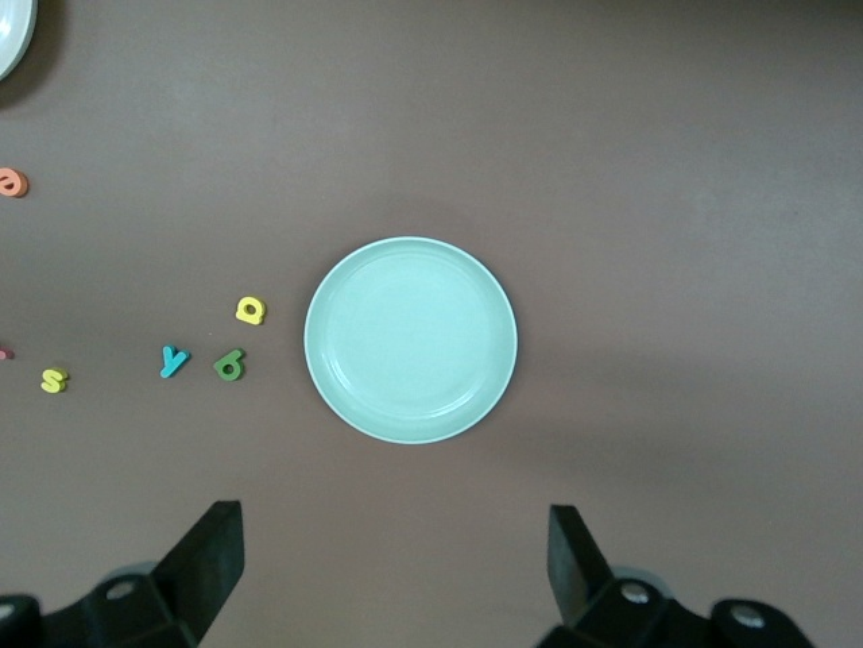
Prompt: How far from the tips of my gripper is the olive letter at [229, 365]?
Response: I estimate 0.401 meters.

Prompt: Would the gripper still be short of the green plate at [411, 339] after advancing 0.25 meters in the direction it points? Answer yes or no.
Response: yes

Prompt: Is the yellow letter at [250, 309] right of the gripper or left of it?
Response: I'd say left.

